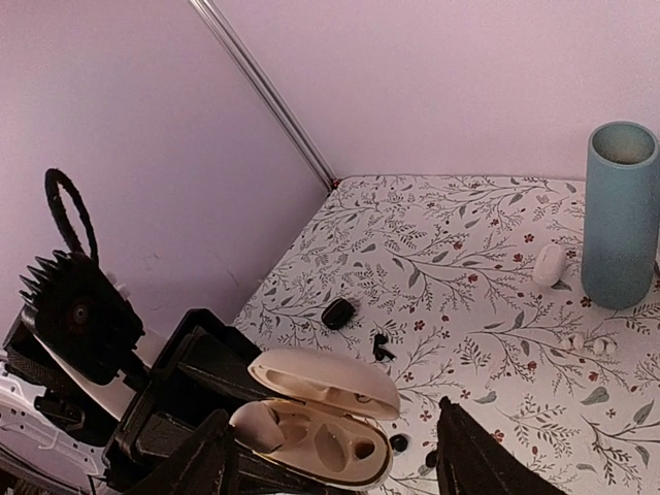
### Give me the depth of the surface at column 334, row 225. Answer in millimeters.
767

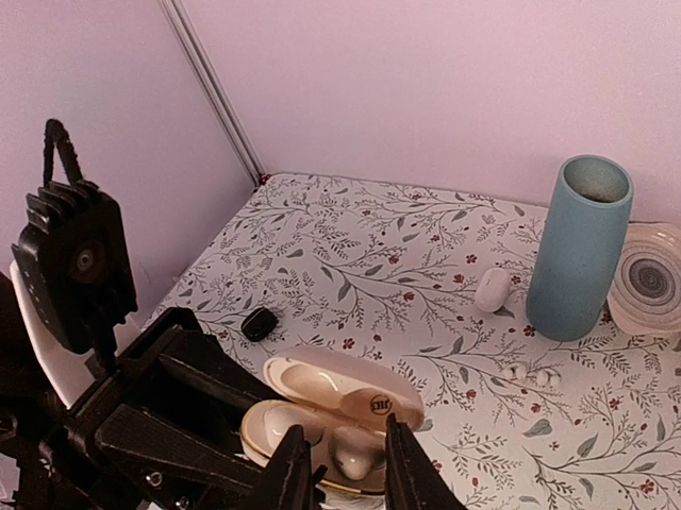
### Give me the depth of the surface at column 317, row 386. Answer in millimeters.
108

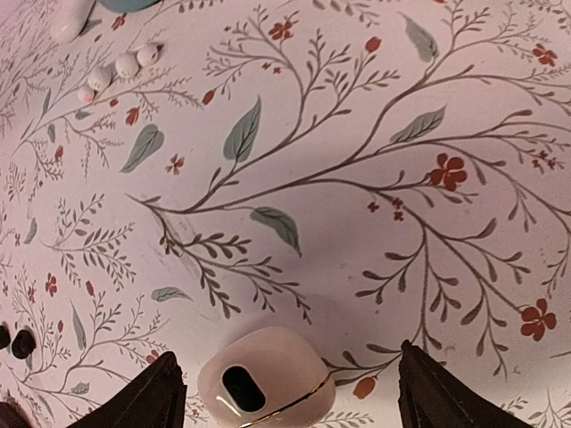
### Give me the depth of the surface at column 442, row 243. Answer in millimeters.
107

